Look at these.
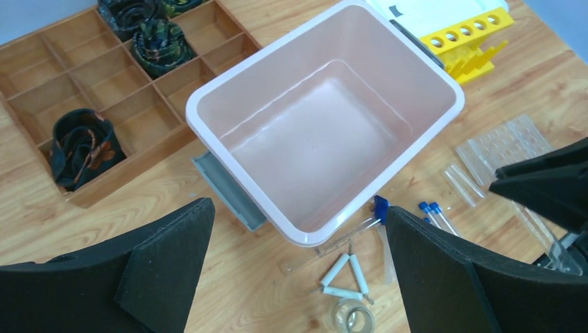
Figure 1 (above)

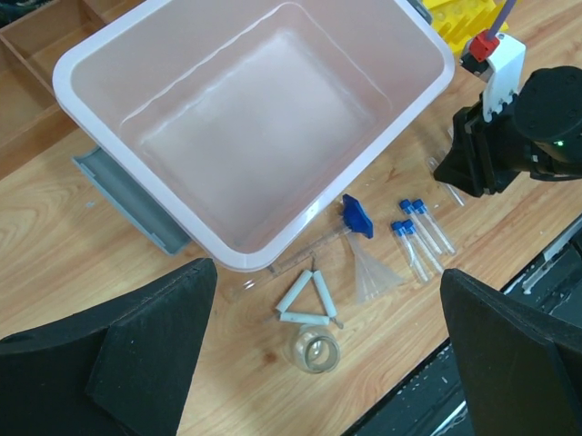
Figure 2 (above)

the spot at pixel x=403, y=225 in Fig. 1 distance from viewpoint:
12.2 cm
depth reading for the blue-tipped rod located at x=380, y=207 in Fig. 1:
42.8 cm
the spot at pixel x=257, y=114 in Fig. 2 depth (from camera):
46.7 cm
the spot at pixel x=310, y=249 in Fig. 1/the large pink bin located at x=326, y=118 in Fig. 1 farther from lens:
the large pink bin located at x=326, y=118 in Fig. 1
